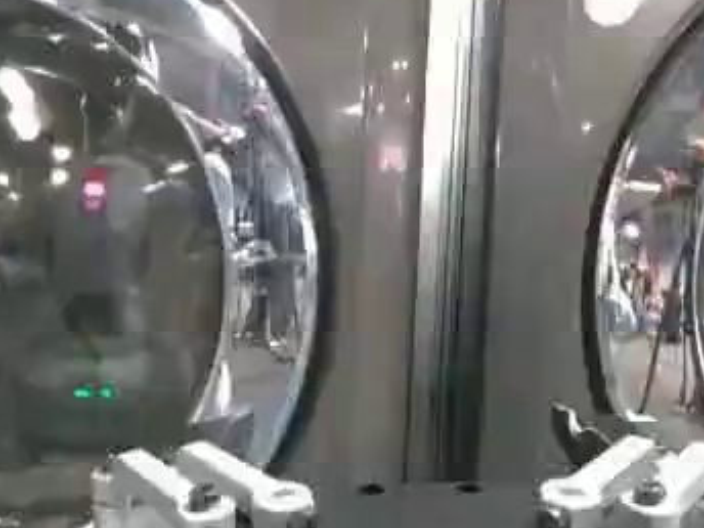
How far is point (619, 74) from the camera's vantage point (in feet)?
1.681

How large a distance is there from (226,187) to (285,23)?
138 mm

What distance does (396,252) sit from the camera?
0.563m

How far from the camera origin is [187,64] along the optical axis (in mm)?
518

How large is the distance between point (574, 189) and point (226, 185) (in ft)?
0.884

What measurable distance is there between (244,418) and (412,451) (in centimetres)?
15.1

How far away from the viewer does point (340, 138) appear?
543 mm

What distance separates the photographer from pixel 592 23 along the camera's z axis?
0.509 m

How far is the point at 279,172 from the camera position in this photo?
527 mm

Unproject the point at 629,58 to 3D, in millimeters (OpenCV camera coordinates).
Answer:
(213, -158, 511)

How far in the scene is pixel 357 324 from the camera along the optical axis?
0.567 m

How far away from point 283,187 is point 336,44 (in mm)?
125

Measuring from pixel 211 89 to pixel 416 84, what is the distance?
0.531 ft

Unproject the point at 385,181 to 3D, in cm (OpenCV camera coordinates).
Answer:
(2.8, -6.7, 55.2)

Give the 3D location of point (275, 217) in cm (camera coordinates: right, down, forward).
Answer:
(-5.9, -3.6, 53.1)

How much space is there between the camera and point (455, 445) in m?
0.571

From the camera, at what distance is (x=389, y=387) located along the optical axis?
581mm

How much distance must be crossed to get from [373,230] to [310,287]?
7.1 cm
